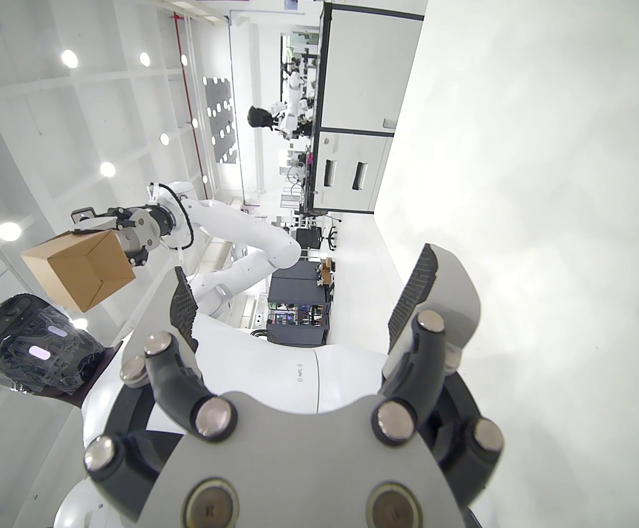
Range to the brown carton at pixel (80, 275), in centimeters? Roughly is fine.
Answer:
29 centimeters.
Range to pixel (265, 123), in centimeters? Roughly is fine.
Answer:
227 centimeters.
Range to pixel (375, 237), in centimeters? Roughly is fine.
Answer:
264 centimeters.
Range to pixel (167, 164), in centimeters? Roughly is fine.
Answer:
534 centimeters.
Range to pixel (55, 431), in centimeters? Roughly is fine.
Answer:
313 centimeters.
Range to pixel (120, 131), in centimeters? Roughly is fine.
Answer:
424 centimeters.
